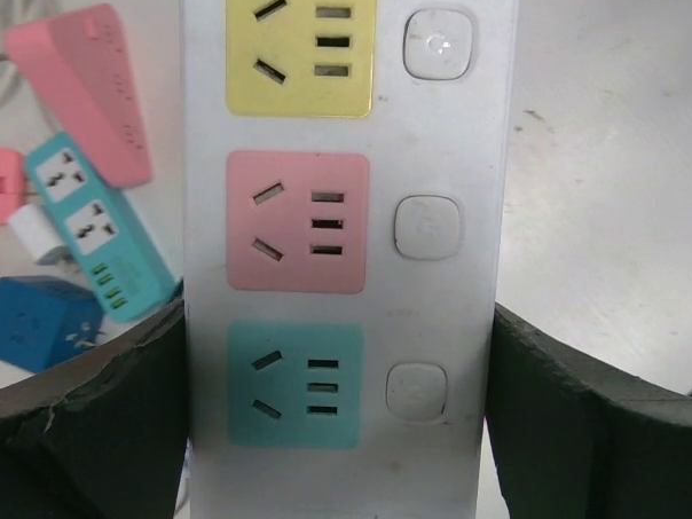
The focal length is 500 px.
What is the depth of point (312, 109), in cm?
11.9
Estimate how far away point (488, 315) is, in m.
0.127
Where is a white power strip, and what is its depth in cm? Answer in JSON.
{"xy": [449, 119], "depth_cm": 12.0}
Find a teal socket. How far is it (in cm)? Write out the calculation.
Pixel: (295, 385)
Edges: (227, 383), (360, 387)
Span in the image = √((360 − 227)² + (387 − 383)²) = 133 px
Real span ≈ 3.5 cm
Depth = focal length × real span / span in the image = 500 × 3.5 / 133 = 13.2 cm
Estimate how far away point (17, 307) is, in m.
0.375
